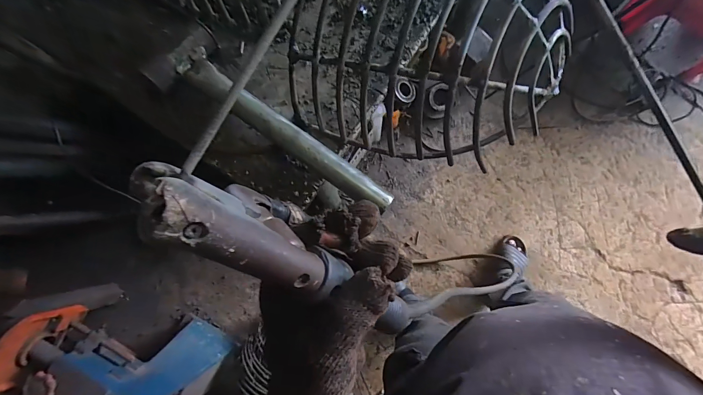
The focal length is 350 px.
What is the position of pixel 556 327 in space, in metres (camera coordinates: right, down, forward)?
(0.156, 0.099, 0.264)

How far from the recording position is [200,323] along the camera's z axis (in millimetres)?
1146

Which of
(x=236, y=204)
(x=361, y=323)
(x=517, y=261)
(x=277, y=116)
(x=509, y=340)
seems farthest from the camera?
(x=517, y=261)

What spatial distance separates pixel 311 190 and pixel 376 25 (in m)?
0.174

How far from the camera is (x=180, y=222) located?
0.448 feet

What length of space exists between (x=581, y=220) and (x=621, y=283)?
0.238 meters

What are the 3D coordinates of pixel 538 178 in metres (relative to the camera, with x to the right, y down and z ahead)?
(0.652, -0.068, 1.207)

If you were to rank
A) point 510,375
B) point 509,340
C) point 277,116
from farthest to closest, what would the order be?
point 277,116 → point 509,340 → point 510,375

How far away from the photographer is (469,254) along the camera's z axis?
1161 mm

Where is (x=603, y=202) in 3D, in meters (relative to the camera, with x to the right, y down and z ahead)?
(0.862, 0.018, 1.185)

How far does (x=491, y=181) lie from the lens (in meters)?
1.212

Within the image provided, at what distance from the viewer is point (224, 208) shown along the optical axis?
0.156 meters

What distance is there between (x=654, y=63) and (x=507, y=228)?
806mm

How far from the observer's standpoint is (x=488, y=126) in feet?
4.070

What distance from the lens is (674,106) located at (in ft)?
3.983

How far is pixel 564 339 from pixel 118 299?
133.4cm

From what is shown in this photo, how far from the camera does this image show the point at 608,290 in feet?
3.783

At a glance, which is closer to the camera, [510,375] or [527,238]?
[510,375]

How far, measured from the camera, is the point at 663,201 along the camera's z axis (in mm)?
1183

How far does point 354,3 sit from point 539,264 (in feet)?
3.669

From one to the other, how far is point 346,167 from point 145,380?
2.908ft

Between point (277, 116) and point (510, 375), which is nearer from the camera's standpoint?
point (510, 375)
